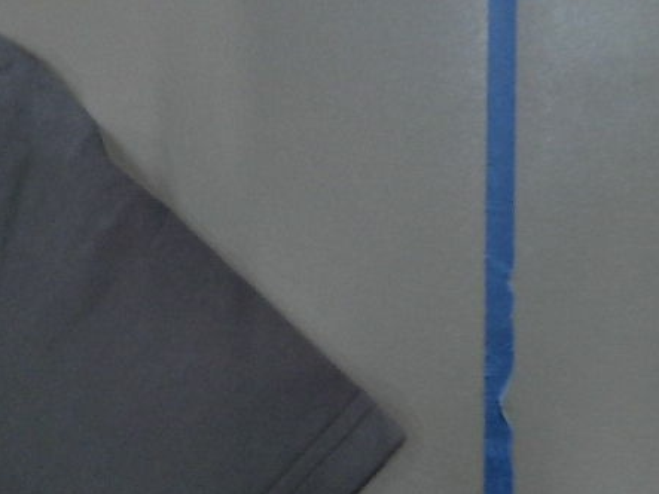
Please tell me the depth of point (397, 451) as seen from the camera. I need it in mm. Maybe 240 mm.
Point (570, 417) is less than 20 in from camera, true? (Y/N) Y
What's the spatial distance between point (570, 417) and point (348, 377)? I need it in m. It's about 0.077 m.
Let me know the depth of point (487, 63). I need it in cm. 24.7 cm or so.
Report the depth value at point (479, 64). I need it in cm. It's roughly 24.7 cm from the lens.
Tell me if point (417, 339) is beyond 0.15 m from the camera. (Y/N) Y
